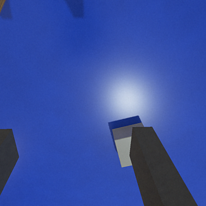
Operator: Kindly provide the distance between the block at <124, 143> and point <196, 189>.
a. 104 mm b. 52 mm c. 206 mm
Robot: c
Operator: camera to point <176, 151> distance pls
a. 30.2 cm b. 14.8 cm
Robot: a
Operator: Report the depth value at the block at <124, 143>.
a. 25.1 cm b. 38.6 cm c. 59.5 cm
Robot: a
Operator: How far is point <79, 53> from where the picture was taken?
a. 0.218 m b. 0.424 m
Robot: a
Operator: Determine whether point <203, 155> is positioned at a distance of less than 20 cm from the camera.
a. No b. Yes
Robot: a
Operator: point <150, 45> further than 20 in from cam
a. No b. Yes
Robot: a
